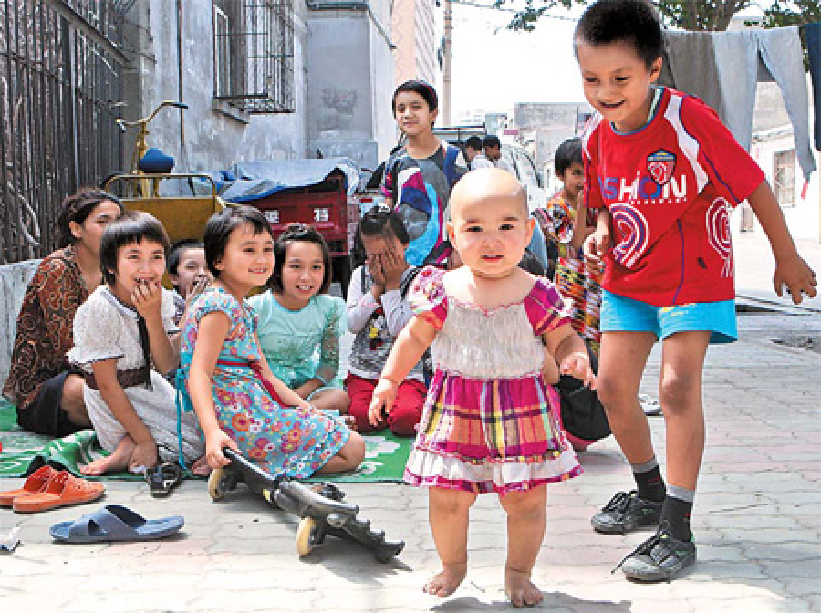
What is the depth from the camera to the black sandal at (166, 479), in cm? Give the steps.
Edge pixels: (145, 479), (182, 479)
Actual size across the view ≈ 14.9 cm
Apparent size = 182 − 145 = 37 px
Focal length ≈ 960 px
Distance = focal length × actual size ÷ apparent size = 960 × 14.9 ÷ 37 = 386.6 cm
